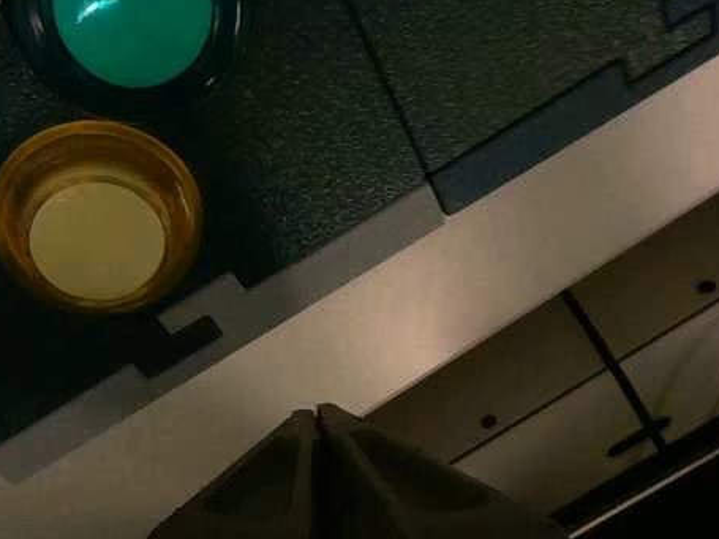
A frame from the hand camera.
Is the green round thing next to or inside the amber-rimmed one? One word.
Next

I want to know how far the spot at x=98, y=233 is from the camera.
10.5cm

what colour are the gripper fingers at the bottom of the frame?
The gripper fingers are black or very dark.

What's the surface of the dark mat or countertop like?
It has a fine, speckled, grainy texture.

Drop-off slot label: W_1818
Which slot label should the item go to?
Slot W_1818

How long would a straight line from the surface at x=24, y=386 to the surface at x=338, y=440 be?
6.0cm

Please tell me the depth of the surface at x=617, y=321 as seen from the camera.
41.7cm

